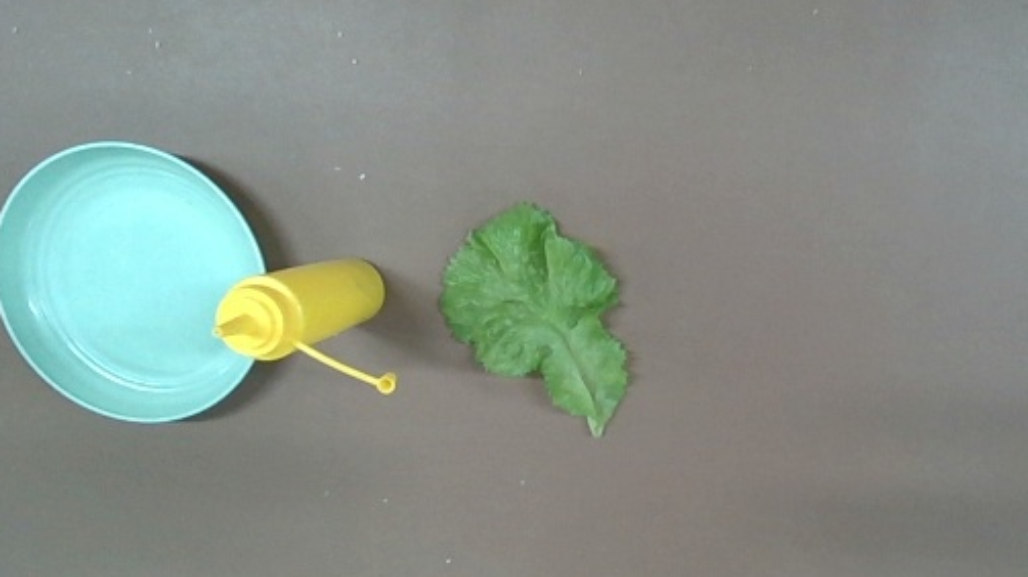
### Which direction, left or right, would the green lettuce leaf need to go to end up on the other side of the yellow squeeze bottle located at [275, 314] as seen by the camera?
Left

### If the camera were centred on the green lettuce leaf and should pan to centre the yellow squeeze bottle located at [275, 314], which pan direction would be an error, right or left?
Right

